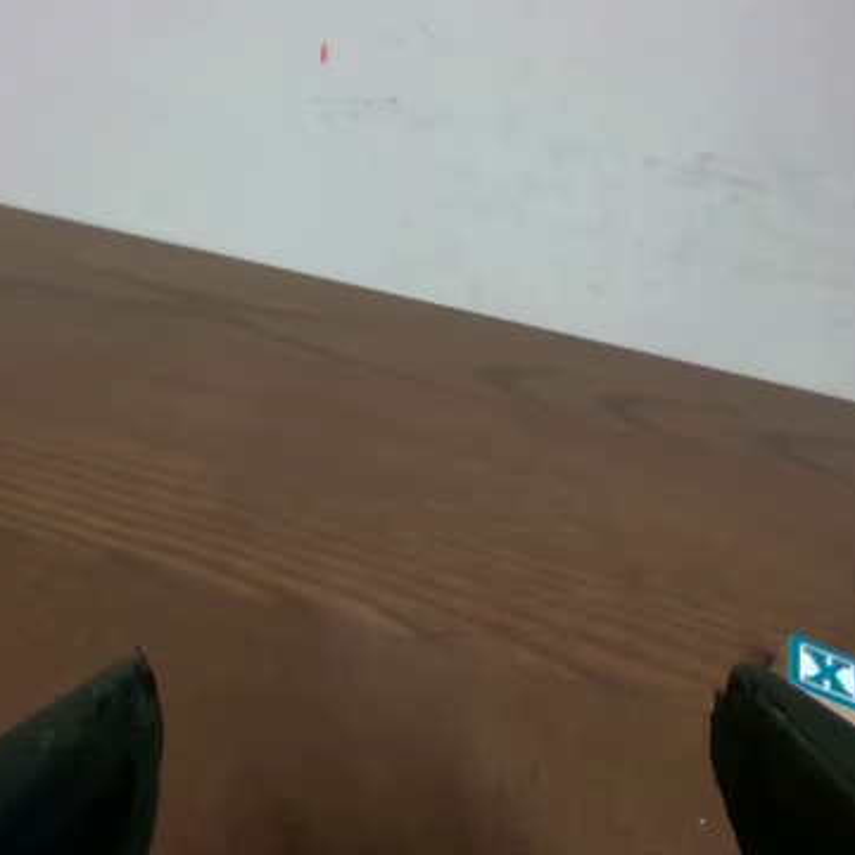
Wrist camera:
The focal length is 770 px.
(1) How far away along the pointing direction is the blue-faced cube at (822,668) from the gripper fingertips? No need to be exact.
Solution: Around 16 centimetres forward.
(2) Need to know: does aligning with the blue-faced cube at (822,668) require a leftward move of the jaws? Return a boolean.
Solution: false
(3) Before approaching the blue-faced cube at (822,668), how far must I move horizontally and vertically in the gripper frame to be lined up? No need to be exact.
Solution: Go 15 centimetres right and 15 centimetres down.
